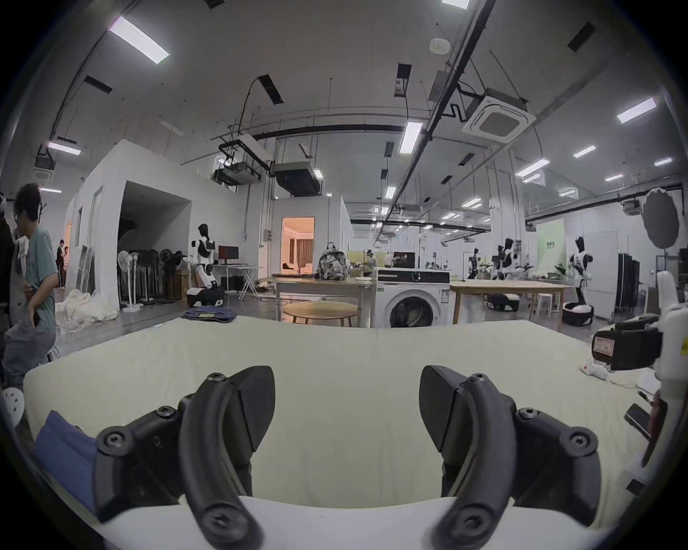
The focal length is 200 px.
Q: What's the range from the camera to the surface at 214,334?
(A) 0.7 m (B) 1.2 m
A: (A) 0.7 m
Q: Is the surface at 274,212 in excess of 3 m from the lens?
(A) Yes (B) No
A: (A) Yes
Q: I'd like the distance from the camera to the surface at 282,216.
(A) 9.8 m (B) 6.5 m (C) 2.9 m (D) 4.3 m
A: (B) 6.5 m
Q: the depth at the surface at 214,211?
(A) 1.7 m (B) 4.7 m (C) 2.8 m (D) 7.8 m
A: (B) 4.7 m
